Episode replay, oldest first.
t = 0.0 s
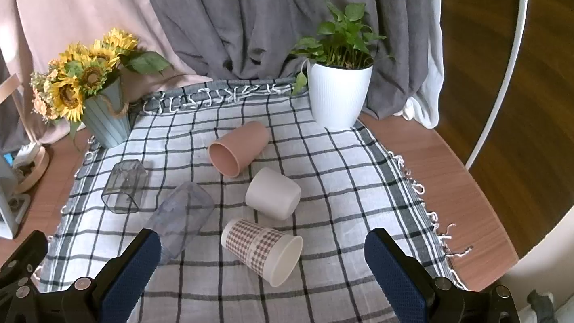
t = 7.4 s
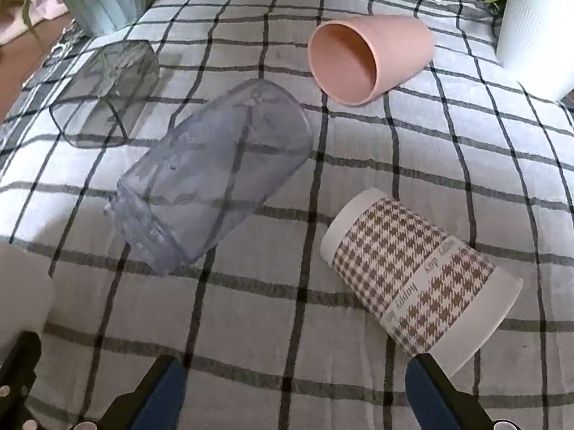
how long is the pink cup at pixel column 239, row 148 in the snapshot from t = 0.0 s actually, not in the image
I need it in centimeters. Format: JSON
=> {"answer_cm": 12.1}
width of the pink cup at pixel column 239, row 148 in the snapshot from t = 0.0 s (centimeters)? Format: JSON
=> {"answer_cm": 6.6}
